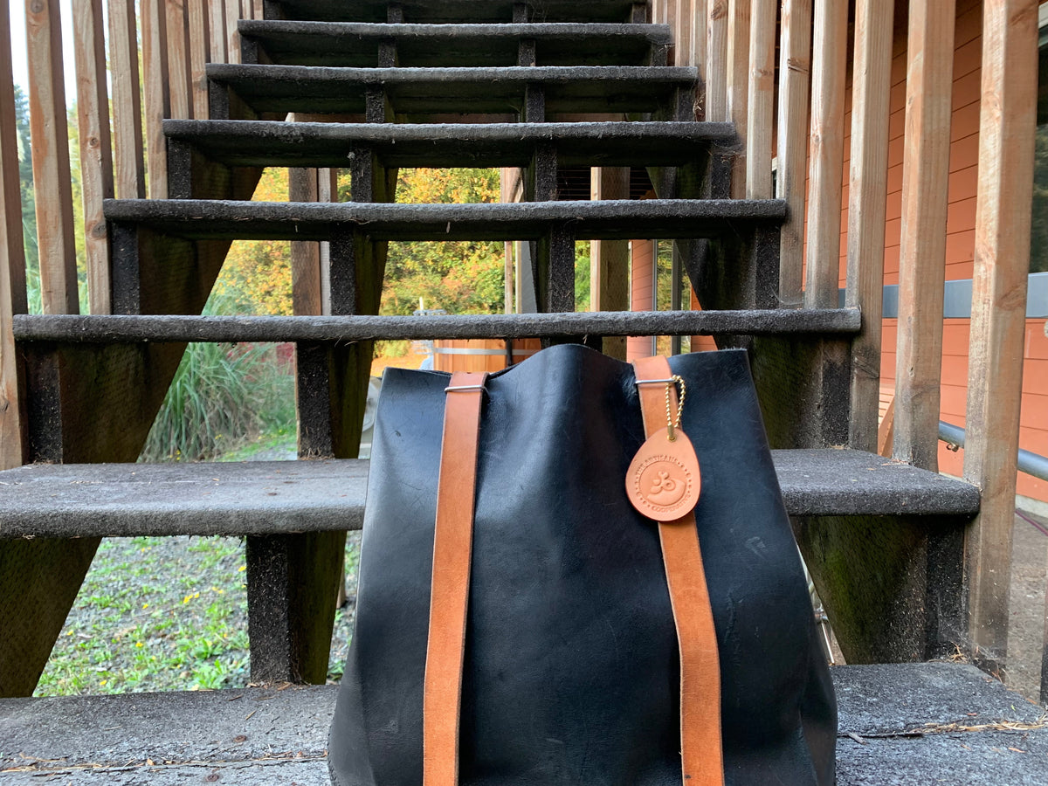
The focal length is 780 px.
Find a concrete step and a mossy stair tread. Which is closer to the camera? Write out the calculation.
Concrete step: pixel (450, 220), depth ~ 118.8 cm
Mossy stair tread: pixel (449, 141), depth ~ 135.1 cm
Depths: 118.8 < 135.1
Answer: concrete step
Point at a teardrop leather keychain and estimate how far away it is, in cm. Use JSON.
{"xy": [665, 465], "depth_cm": 65.6}
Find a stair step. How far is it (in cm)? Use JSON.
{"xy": [435, 327], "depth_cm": 103.7}
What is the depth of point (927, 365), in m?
0.94
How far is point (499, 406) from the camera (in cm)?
69.1
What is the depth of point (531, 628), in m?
0.63
